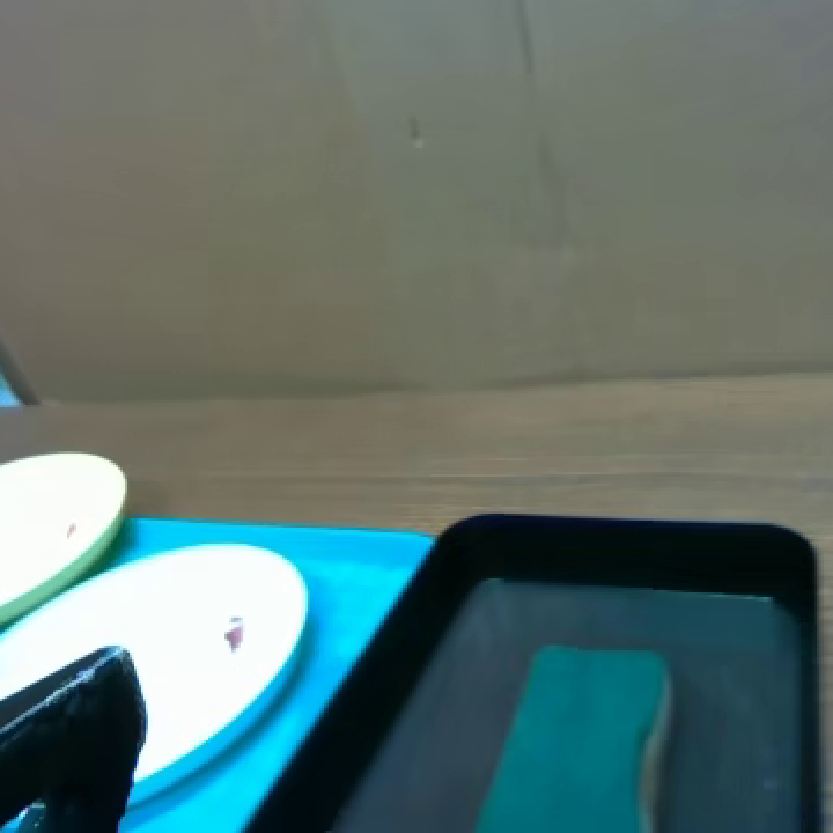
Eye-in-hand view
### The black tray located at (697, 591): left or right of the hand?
Right.

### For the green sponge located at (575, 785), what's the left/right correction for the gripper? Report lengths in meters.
From here, 0.026 meters right.

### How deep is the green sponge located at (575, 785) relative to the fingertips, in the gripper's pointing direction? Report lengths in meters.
It's 0.111 meters.

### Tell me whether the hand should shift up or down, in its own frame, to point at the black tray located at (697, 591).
You'd move down.

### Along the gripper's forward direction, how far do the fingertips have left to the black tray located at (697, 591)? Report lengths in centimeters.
It's 23.4 centimeters.

